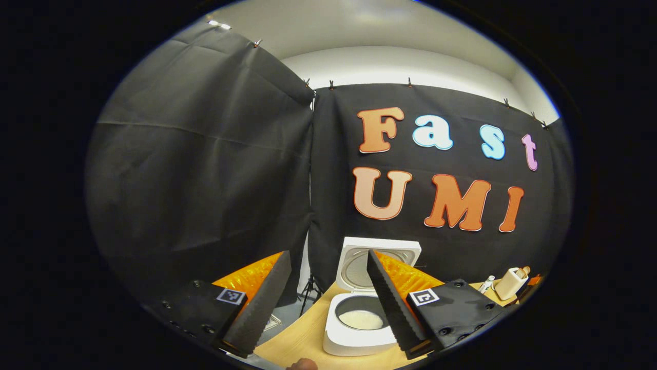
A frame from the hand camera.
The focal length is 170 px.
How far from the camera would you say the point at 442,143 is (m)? 0.715 metres.
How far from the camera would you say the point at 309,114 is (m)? 1.046 metres.
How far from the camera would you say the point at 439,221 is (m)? 0.718 metres.
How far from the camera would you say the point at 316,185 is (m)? 1.071 metres.
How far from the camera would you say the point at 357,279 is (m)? 0.461 metres.
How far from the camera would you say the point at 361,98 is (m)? 0.936 metres.
